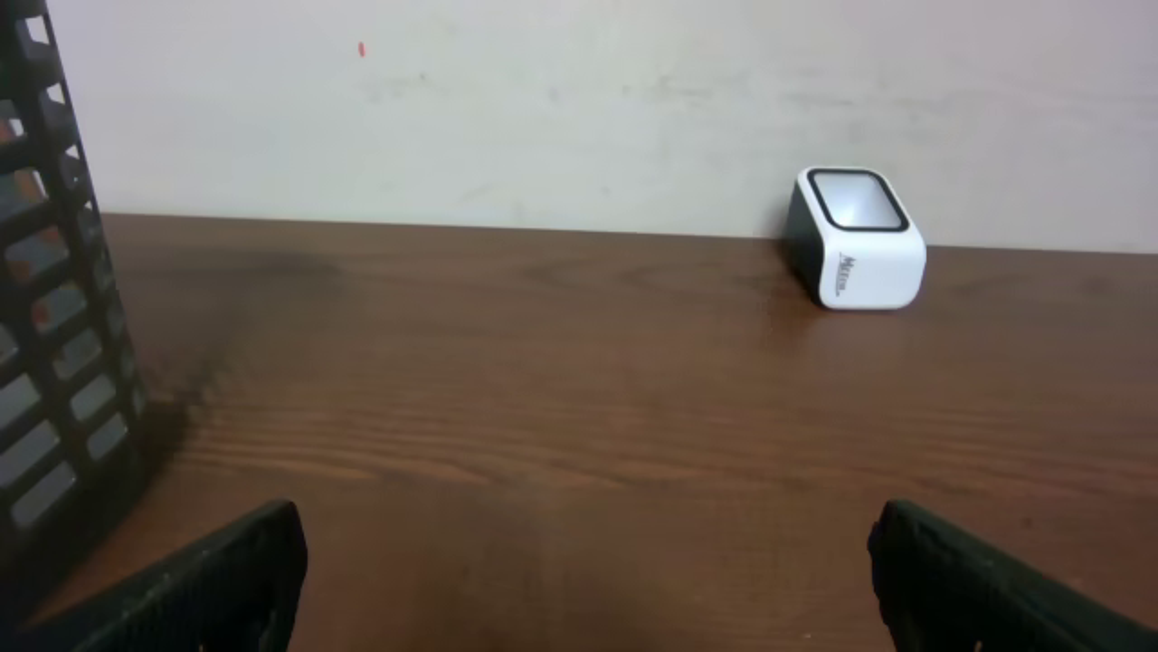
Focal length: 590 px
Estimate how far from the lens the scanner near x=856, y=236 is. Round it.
about 47 cm
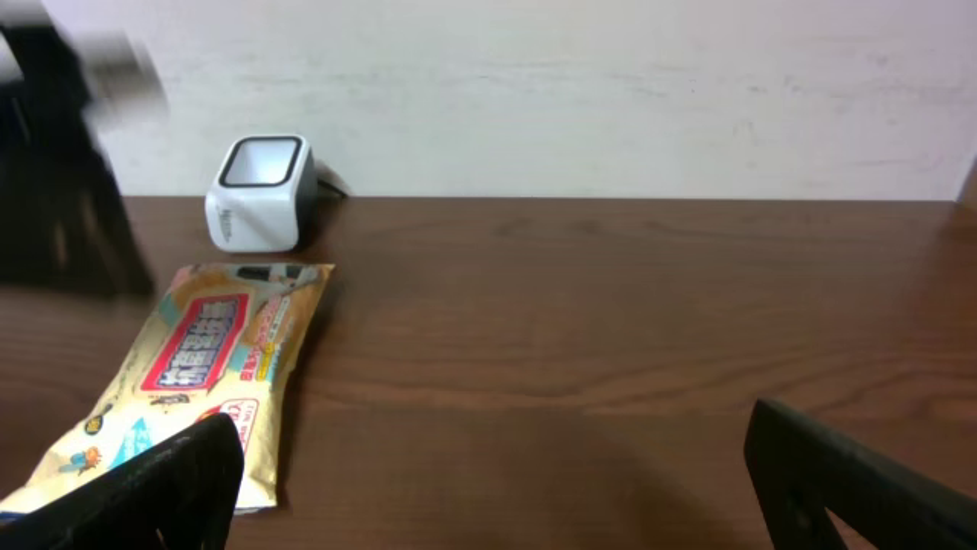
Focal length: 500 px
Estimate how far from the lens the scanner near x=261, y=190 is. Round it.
about 47 cm
